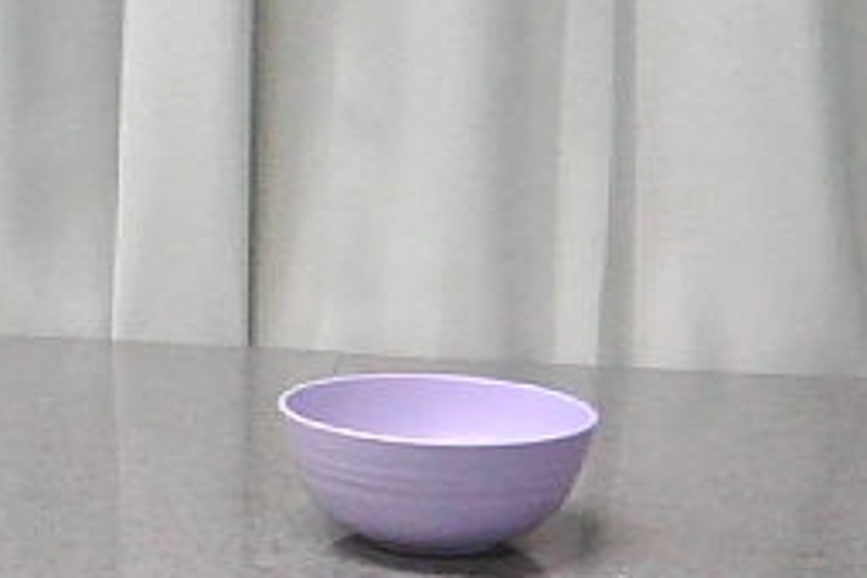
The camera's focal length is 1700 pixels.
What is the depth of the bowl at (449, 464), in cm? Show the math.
Physical size ≈ 11.3 cm
Edges: (297, 464), (579, 464)
Apparent size = 579 - 297 = 282 px
Distance = focal length × physical size / apparent size = 1700 × 11.3 / 282 = 68.1 cm
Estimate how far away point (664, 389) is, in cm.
106.4
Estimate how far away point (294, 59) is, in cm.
111.3
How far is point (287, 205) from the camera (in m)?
1.138
